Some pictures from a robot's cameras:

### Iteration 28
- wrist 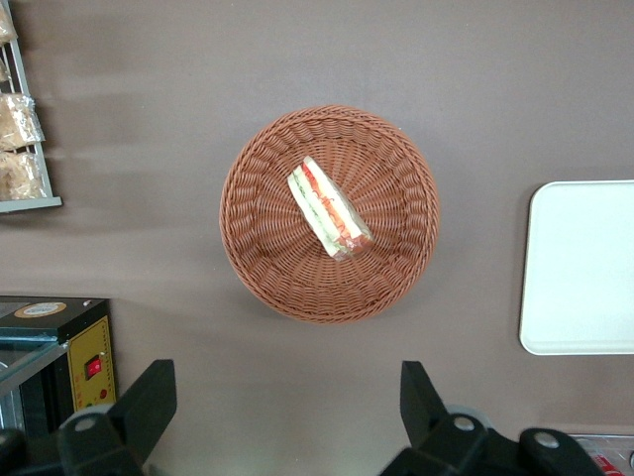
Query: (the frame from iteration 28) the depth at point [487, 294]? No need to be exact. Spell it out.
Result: five hundred eighty-two millimetres
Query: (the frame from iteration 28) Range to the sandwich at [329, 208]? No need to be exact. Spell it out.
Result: four hundred sixty-six millimetres

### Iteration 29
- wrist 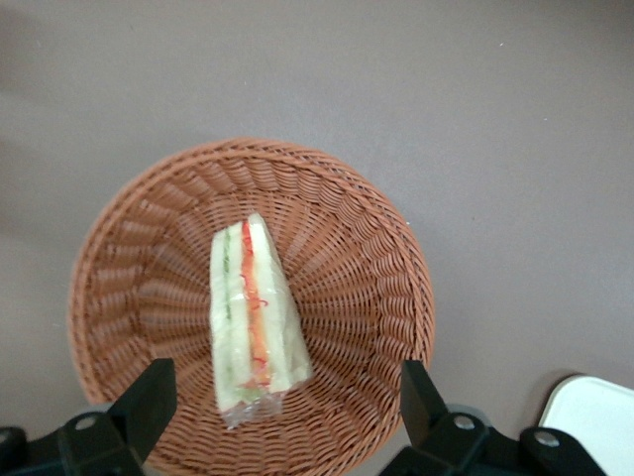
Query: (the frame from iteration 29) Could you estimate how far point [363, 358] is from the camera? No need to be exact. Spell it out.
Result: three hundred fifty-three millimetres
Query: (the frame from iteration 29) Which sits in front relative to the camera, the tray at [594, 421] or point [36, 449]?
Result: point [36, 449]
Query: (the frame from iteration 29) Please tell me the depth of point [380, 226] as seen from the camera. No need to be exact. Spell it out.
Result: three hundred five millimetres
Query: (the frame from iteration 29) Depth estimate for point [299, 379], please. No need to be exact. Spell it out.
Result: two hundred sixty-four millimetres
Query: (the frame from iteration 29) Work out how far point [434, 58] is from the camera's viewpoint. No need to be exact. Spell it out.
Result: three hundred forty-six millimetres
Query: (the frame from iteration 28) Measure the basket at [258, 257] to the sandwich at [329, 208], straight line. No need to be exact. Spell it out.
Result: one hundred fifty-two millimetres
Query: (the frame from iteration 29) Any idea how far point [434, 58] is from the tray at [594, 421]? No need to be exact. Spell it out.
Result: three hundred seventy-nine millimetres
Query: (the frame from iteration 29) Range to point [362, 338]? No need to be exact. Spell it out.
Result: three hundred forty-eight millimetres
